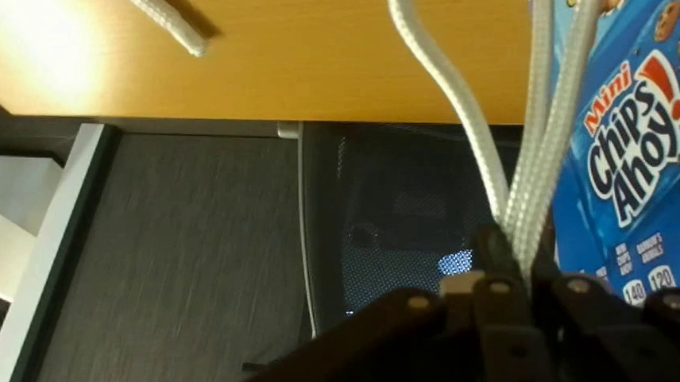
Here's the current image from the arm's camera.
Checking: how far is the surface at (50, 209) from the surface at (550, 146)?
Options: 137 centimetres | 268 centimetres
268 centimetres
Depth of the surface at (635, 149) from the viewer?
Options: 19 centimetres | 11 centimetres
19 centimetres
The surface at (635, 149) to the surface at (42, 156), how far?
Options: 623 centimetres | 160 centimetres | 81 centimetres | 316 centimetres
316 centimetres
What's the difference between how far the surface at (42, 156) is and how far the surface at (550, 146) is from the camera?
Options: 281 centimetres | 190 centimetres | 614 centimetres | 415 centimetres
281 centimetres
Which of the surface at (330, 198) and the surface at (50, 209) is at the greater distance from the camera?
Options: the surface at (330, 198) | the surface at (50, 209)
the surface at (50, 209)
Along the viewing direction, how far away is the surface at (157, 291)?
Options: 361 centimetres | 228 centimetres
228 centimetres
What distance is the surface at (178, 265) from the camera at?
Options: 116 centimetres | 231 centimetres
231 centimetres
